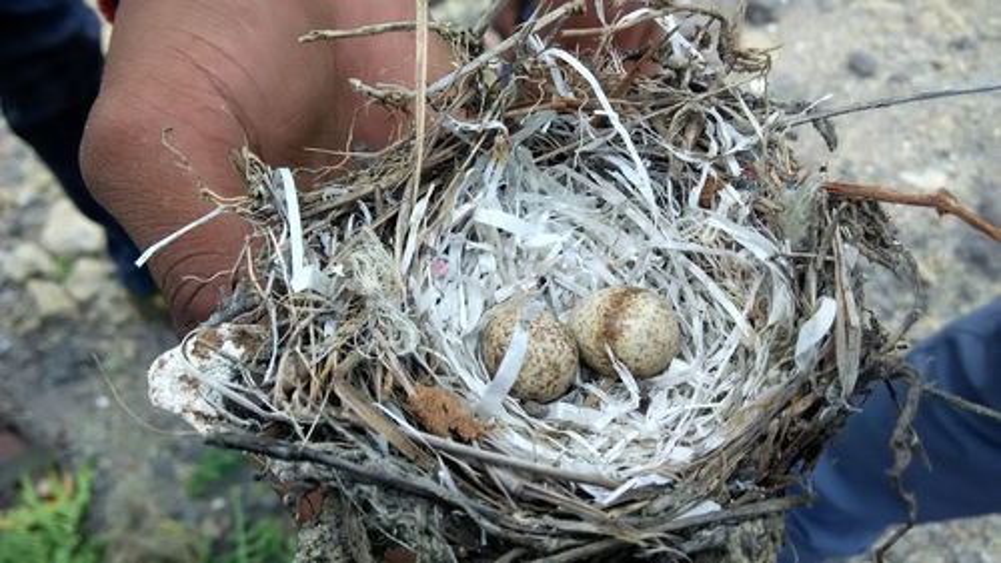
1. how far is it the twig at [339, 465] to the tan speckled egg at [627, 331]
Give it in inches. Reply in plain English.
~2.5 inches
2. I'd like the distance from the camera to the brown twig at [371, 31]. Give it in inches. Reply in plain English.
Its depth is about 11.3 inches.
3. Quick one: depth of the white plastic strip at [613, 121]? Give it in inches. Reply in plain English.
Roughly 11.8 inches from the viewpoint.
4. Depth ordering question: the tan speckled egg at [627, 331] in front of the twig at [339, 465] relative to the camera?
no
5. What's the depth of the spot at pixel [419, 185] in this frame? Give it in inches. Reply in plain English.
Its depth is about 11.8 inches.
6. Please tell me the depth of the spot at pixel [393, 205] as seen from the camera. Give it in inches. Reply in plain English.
It's 11.6 inches away.
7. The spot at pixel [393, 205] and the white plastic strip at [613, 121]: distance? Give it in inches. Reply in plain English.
Looks like 1.6 inches.
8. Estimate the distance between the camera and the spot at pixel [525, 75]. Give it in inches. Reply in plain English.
It's roughly 11.9 inches from the lens.
